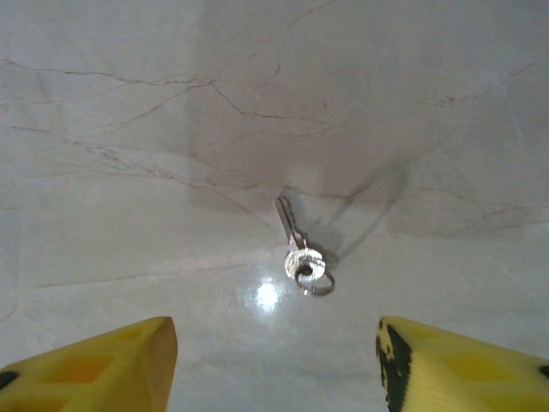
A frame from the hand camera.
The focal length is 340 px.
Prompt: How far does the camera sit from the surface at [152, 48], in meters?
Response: Looks like 0.112 meters.

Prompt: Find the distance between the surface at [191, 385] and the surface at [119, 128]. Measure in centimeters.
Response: Roughly 11.6 centimeters in a straight line.

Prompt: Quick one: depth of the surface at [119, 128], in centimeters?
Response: Around 12.2 centimeters.

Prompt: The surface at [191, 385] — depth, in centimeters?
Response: About 15.3 centimeters.

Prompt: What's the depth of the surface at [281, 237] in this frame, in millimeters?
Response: Maybe 125 millimeters.

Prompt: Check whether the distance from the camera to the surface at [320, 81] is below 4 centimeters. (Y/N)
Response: N

